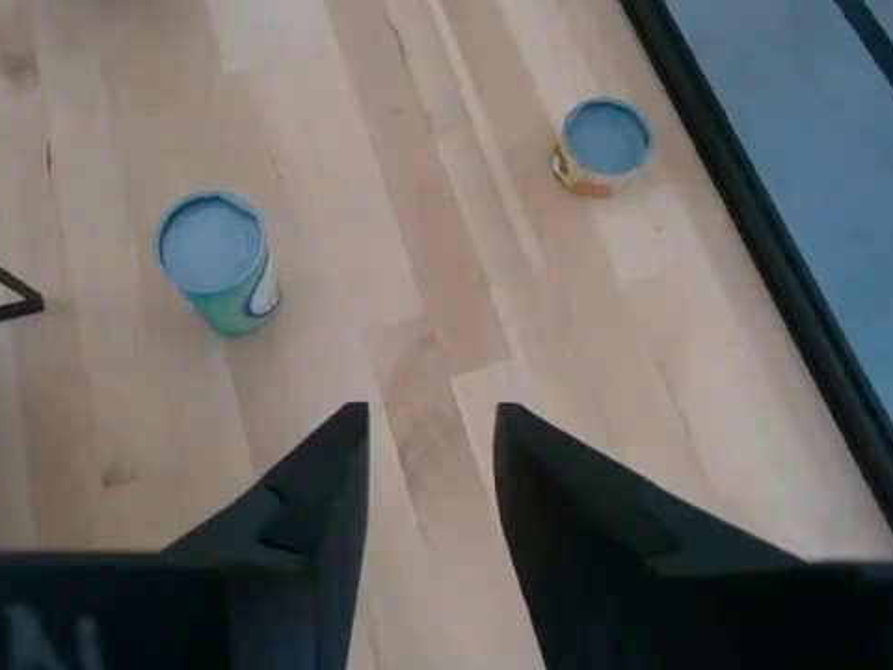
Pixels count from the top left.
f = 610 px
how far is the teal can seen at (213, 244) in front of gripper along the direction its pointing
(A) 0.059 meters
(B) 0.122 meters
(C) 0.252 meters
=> (C)
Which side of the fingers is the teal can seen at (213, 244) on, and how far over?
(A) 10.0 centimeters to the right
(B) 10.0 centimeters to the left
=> (B)
